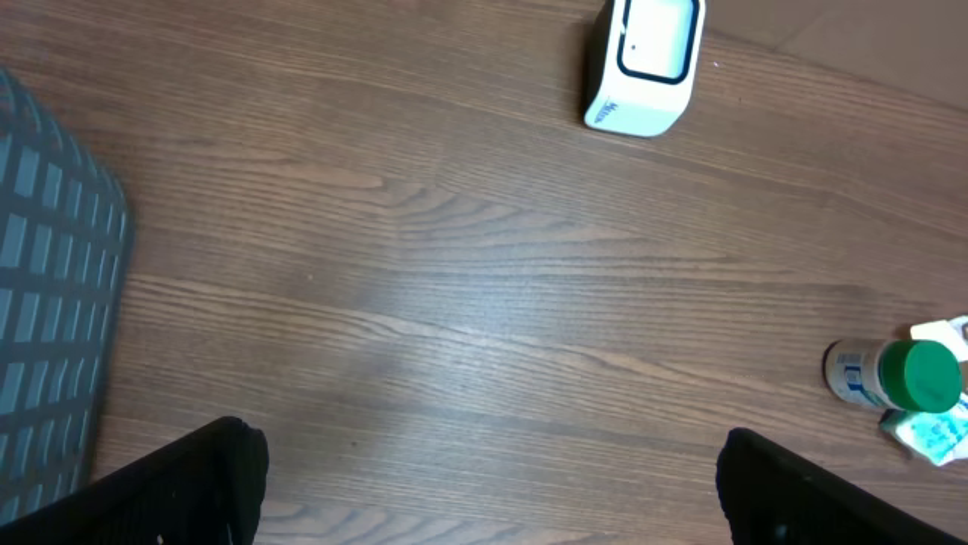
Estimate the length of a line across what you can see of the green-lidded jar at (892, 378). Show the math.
True span ~ 6.1 cm
Opposite edges: (892, 408), (893, 342)
Span in the image = sqrt((893 - 892)**2 + (408 - 342)**2) = 66 px
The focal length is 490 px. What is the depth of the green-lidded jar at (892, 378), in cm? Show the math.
Distance from the camera = focal length * true span / span in the image = 490 * 6.1 / 66 = 45.3 cm
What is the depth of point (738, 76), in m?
0.547
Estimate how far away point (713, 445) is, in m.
0.479
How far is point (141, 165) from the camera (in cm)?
40.7
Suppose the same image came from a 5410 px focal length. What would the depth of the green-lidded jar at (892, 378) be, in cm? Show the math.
Distance from the camera = focal length * true span / span in the image = 5410 * 6.1 / 66 = 500.0 cm
